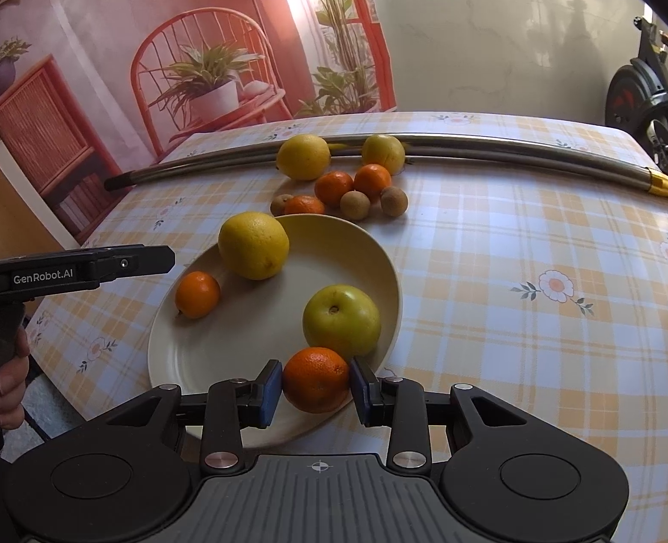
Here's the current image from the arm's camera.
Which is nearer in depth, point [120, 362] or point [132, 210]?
Point [120, 362]

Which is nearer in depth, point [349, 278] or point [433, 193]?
Point [349, 278]

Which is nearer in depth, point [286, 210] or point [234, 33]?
Point [286, 210]

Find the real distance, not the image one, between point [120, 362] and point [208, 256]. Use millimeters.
Approx. 137 millimeters

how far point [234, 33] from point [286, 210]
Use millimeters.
Approx. 734 millimeters

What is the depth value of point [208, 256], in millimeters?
Approx. 275 millimeters

